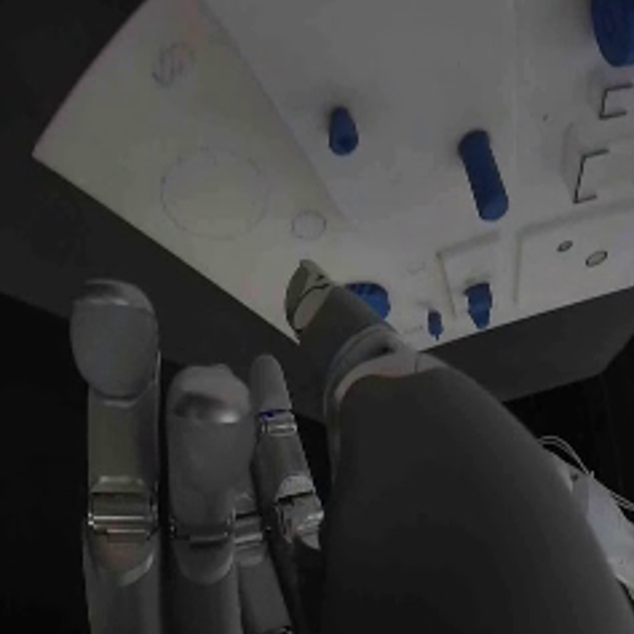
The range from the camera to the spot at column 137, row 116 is 161 mm.
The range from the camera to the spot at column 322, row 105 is 159 mm.
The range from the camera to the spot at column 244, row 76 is 158 mm.
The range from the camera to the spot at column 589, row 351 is 509 mm.
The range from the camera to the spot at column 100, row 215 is 203 mm.
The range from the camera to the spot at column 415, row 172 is 196 mm.
